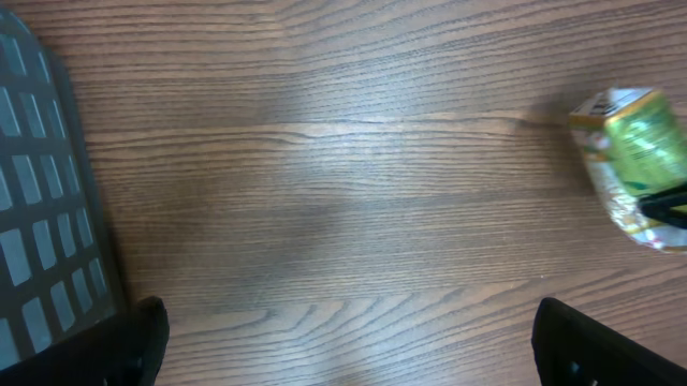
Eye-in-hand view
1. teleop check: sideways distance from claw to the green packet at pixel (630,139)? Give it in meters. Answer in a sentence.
The horizontal offset in the image from the tool tip to the green packet at pixel (630,139) is 0.209 m to the right.
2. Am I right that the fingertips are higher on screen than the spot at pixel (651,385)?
Yes.
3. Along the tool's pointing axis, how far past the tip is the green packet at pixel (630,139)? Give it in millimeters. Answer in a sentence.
Along the tool axis, the green packet at pixel (630,139) sits beyond the tool tip by 174 mm.
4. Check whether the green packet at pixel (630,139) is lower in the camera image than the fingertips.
No.
